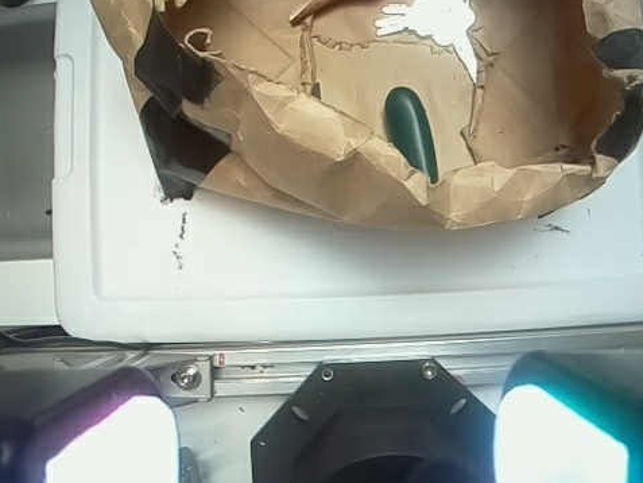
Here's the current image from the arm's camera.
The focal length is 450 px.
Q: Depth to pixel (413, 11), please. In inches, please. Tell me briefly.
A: From the viewpoint of this photo, pixel (413, 11) is 11.0 in away.
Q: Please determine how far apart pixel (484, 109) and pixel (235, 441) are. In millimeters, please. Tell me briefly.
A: Taking depth into account, pixel (484, 109) and pixel (235, 441) are 264 mm apart.
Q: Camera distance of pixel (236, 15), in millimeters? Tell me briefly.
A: The distance between the lens and pixel (236, 15) is 280 mm.
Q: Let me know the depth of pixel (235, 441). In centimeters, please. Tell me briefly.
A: The distance between the lens and pixel (235, 441) is 28.1 cm.
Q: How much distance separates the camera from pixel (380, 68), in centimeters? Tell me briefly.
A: Pixel (380, 68) appears at a camera distance of 27.9 cm.
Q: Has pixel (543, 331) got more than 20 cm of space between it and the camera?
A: Yes.
